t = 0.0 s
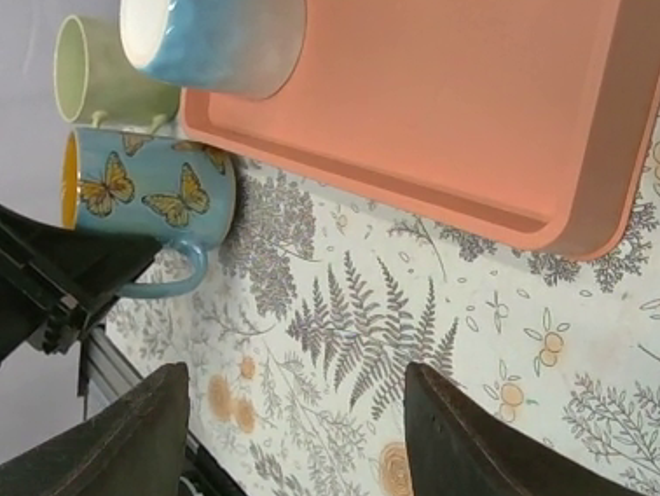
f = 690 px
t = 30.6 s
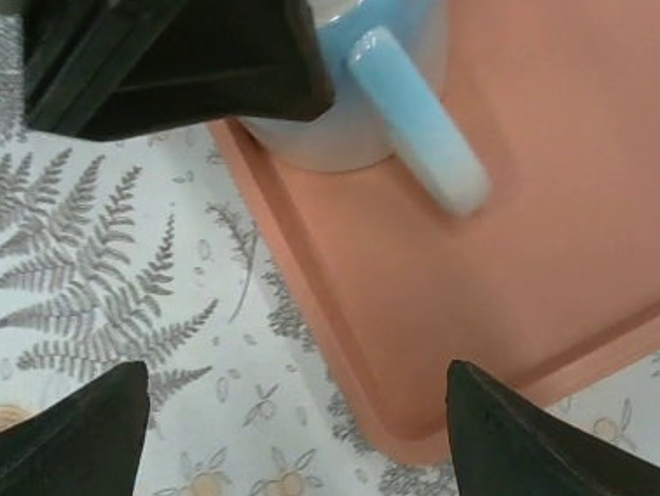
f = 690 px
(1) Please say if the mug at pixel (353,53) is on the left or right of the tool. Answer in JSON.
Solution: {"result": "right"}
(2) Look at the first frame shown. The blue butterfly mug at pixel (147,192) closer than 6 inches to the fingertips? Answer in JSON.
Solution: {"result": false}
